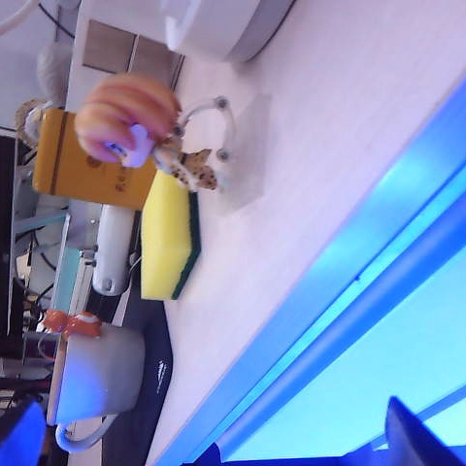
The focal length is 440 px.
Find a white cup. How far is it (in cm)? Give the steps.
Pixel: (97, 383)
Endpoints: (53, 382), (138, 396)
Size in the image = √((138 − 53)² + (396 − 382)²) = 86 px
Real size ≈ 8.1 cm
Distance = focal length × real size / size in the image = 440 × 8.1 / 86 = 41.4 cm
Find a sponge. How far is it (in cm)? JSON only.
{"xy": [171, 228], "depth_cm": 33.8}
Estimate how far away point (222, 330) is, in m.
0.266
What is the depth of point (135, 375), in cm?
43.4
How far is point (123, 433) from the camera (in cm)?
48.7
